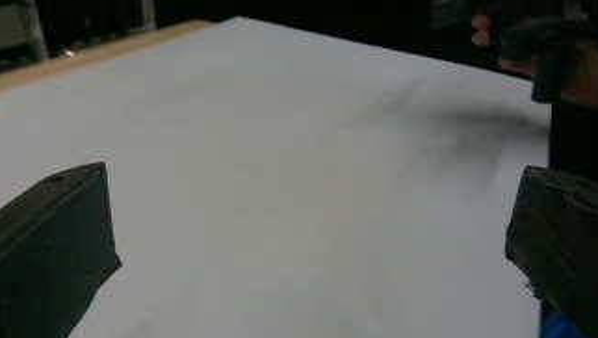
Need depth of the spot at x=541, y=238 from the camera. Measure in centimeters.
8.0

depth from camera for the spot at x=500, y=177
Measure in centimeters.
35.3

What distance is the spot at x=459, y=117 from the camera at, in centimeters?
44.2

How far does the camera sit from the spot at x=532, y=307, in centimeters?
24.1

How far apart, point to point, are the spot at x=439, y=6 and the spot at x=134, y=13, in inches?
87.0

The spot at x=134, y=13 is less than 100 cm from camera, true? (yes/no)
no

